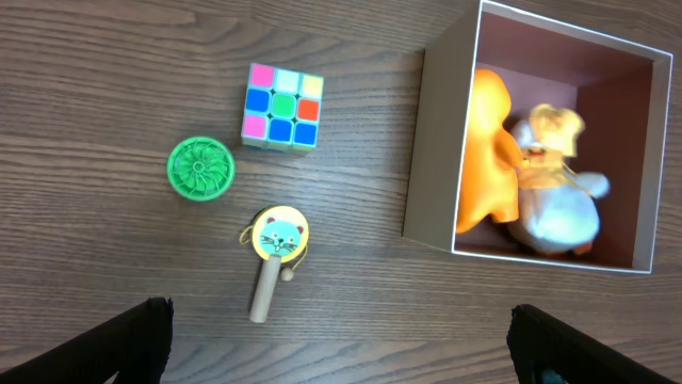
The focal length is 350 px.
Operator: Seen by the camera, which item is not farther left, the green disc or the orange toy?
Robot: the orange toy
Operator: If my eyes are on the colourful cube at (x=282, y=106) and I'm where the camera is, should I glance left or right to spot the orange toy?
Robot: right
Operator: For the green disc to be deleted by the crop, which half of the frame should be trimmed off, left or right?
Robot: left
